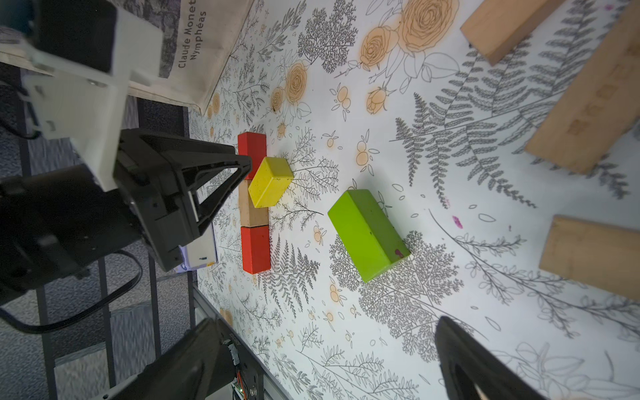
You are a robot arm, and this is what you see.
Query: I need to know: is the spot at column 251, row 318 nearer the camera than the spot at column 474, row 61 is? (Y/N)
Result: N
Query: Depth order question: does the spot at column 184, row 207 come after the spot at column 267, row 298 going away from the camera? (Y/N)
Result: N
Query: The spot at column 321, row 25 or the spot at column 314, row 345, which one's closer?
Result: the spot at column 321, row 25
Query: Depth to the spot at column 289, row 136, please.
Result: around 27.5 centimeters
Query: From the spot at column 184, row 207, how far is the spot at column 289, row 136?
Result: around 15.1 centimeters
